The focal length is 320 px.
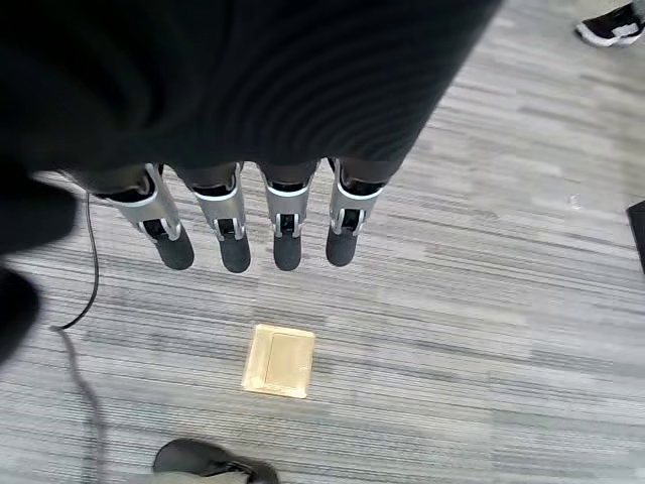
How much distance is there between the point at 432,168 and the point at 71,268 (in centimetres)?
80.3

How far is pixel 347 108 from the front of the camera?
2.51 inches

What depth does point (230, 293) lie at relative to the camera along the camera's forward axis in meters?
0.616

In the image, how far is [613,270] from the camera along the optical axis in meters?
0.746

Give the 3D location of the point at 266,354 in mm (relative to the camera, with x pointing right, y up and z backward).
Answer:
(-75, -178, -586)

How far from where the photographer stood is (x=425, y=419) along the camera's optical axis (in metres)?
0.590

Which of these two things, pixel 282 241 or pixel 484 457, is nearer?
pixel 282 241

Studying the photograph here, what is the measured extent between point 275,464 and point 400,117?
23.68 inches

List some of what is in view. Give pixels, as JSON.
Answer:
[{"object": "small brass floor plate", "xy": [279, 361]}]

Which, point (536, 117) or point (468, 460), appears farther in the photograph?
point (536, 117)

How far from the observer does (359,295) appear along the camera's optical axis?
2.124 ft

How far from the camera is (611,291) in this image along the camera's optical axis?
71.8 cm

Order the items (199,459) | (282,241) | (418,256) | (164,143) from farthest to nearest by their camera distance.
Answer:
(418,256), (199,459), (282,241), (164,143)

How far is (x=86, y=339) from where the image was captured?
55.7 cm

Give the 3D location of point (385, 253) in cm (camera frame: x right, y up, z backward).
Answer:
(17.0, 0.9, -69.2)

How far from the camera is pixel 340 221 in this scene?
13.4 cm

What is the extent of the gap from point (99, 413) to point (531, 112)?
1.220m

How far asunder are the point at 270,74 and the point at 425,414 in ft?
2.187
